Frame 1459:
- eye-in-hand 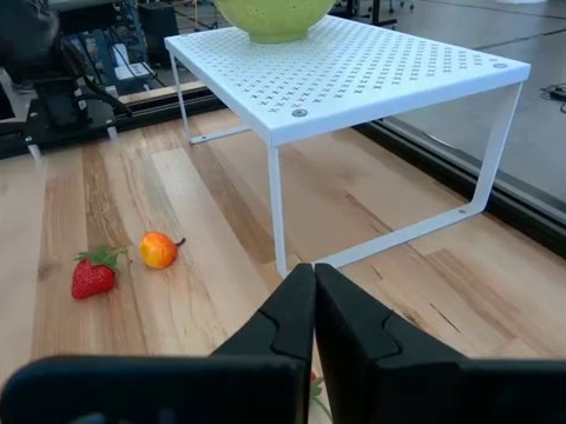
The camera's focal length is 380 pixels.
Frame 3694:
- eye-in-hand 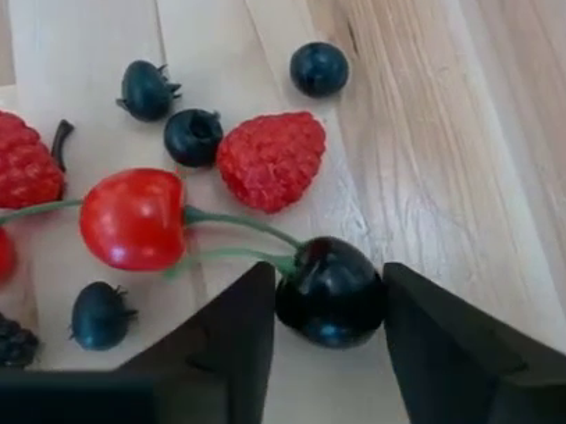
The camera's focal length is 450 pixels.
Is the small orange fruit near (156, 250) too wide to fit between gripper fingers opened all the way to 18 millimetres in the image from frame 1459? Yes.
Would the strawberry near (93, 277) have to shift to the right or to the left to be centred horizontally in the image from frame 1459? right
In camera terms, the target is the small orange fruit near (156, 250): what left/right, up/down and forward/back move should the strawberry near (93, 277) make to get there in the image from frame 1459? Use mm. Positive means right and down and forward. (+42, -19, +24)
